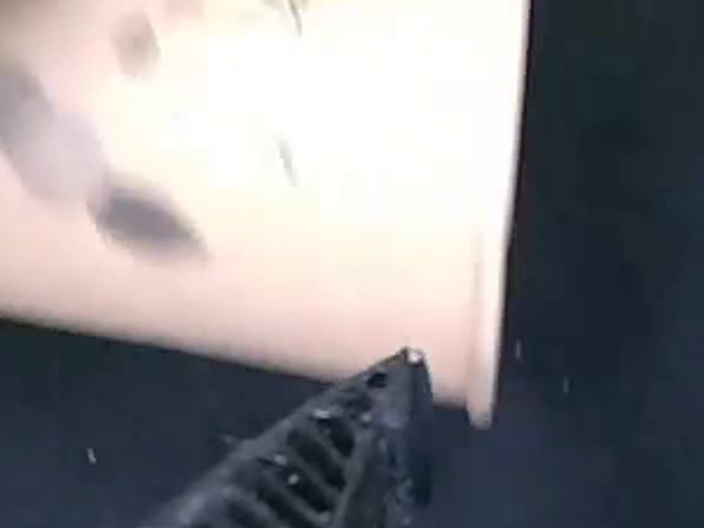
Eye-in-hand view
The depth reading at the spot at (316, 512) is 0.108 meters.
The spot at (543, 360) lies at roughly 0.204 meters from the camera.
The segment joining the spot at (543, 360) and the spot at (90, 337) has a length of 0.085 meters.
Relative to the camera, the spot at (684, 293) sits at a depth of 0.202 meters.
